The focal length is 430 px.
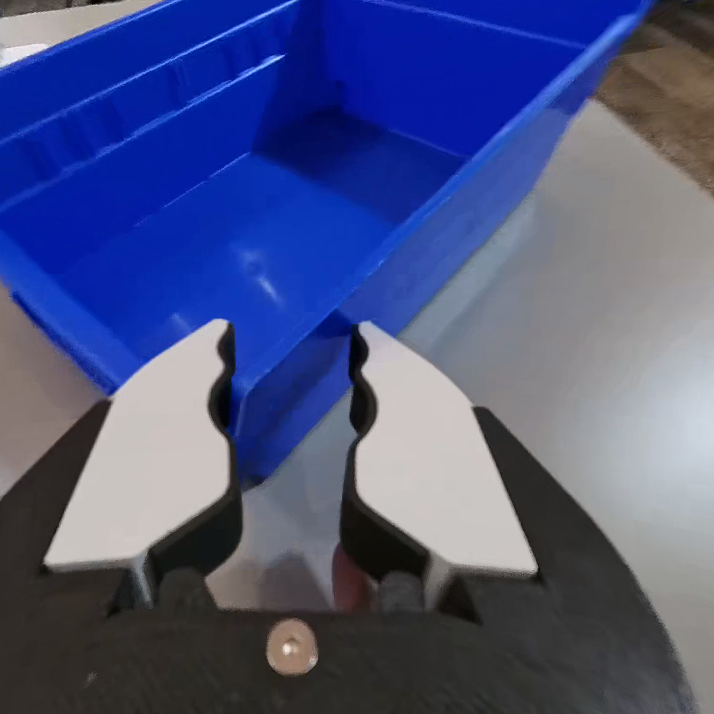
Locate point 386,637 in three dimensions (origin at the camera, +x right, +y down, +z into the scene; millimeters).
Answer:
(3, 34, 53)

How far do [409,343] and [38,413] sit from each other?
19.0 cm

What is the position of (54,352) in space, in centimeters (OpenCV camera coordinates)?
(-16.4, -0.3, 21.1)

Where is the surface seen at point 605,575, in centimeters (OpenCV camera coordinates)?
(3.5, 3.2, 6.9)

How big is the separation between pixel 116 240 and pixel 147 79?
0.10m

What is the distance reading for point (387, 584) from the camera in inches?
2.46

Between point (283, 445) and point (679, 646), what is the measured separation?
0.15 meters

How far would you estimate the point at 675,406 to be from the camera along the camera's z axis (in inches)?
8.58

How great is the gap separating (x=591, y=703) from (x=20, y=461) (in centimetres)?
21.9

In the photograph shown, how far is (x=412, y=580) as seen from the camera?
0.06 meters

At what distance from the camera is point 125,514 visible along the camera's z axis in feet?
0.21

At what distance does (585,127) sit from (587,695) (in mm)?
386

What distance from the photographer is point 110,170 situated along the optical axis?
233 millimetres

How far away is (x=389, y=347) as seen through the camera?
0.12m

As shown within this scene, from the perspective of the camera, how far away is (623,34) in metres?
0.22

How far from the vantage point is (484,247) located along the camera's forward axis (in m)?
0.27

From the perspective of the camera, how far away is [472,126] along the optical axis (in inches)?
11.66
